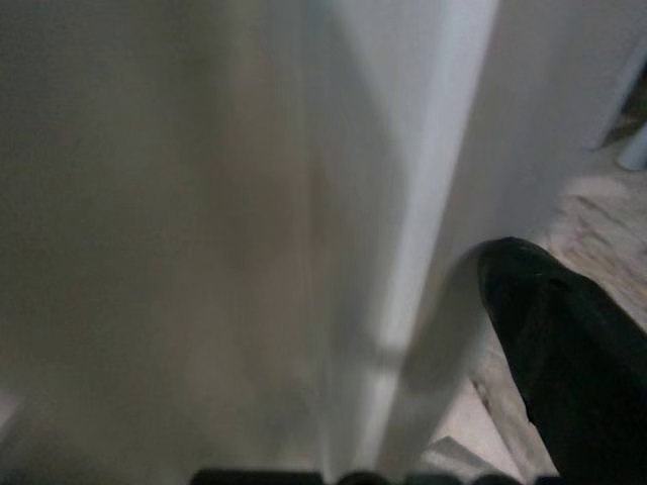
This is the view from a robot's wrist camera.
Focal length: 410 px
Operator: Report the depth value at the surface at (484, 463). I need it in meters.
Robot: 0.739 meters
Operator: Guess how far the surface at (452, 286) is from the lens. I need it in meters.
Robot: 0.107 meters
Operator: The surface at (416, 289) or the surface at (610, 304), which one's closer?
Robot: the surface at (610, 304)
Operator: What distance is the surface at (485, 245) from the camera at (meters)?
Robot: 0.096 meters
Operator: dist the surface at (485, 245) to the surface at (452, 286) (meters)?
Robot: 0.016 meters
